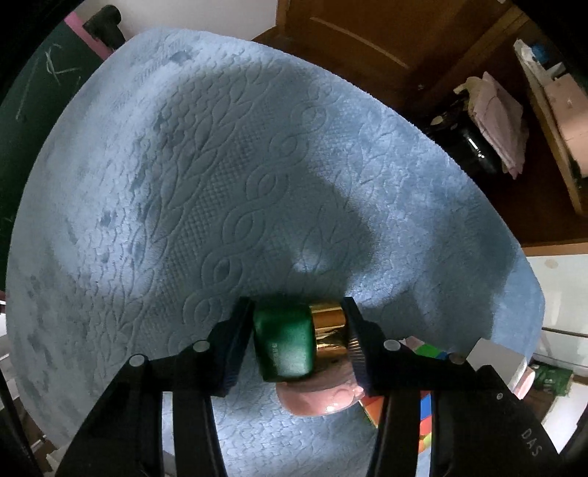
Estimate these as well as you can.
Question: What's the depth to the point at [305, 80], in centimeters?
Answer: approx. 13.1 cm

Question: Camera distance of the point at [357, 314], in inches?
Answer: approx. 3.8 in

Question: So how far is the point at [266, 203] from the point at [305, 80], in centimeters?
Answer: approx. 9.8 cm

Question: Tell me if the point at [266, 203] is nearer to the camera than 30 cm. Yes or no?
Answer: yes

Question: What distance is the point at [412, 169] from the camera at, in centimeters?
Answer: approx. 13.5 cm

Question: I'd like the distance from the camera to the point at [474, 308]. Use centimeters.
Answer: approx. 13.7 cm

